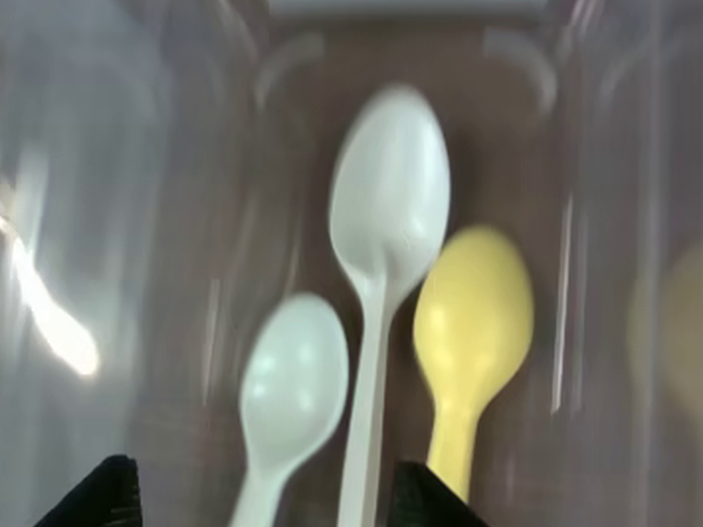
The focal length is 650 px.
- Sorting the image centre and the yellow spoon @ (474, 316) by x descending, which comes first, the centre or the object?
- The object.
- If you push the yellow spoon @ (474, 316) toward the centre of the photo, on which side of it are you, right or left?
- Right.
